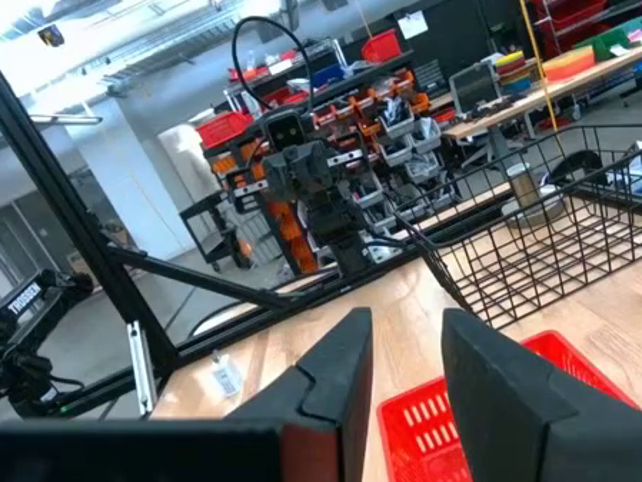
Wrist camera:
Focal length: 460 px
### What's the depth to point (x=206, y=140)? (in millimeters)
I'd estimate 2745 mm.

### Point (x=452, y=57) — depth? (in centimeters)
454.1 cm from the camera.

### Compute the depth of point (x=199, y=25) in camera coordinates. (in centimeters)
Its depth is about 474.1 cm.

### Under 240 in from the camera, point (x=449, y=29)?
Yes

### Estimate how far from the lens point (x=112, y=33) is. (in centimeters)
Its depth is about 448.1 cm.

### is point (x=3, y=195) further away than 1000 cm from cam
No

